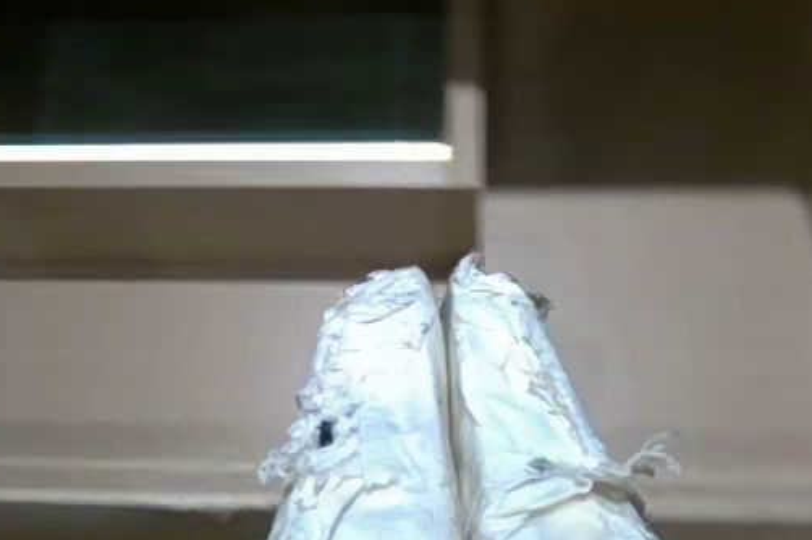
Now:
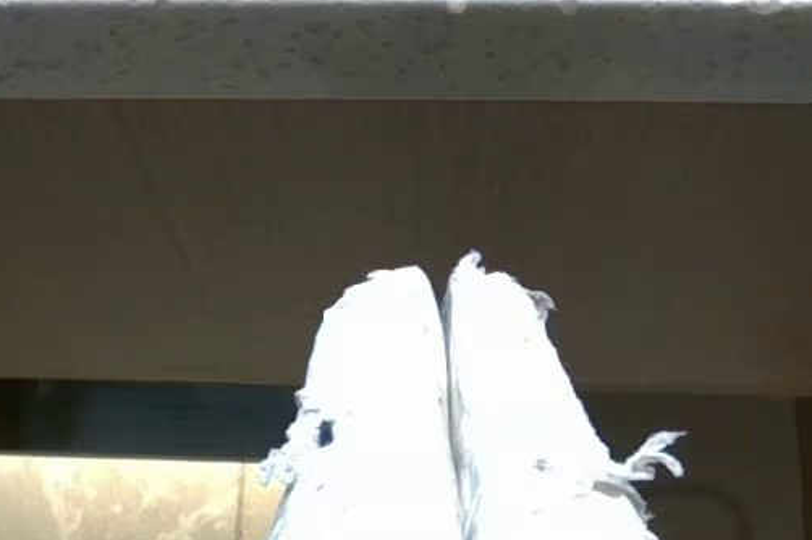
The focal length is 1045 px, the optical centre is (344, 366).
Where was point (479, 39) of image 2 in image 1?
out of view
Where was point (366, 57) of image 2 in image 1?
out of view
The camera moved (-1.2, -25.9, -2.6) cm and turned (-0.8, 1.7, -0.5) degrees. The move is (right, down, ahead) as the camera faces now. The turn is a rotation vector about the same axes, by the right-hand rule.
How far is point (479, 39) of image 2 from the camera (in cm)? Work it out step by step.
Same point in image 1: out of view, so can't triangulate
Estimated depth ≈ 22.4 cm
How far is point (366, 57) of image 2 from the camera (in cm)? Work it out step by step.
Same point in image 1: out of view, so can't triangulate
Estimated depth ≈ 23.2 cm
